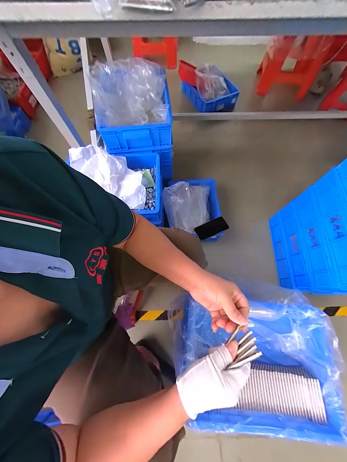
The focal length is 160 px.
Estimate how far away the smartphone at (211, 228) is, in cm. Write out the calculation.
Edges: (196, 235), (226, 222)
Actual size parallel to the image plane ≈ 16.0 cm
Size in pixels = √((226 - 196)² + (235 - 222)²) = 33 px
Depth = focal length × actual size / size in pixels = 160 × 16.0 / 33 = 77.6 cm
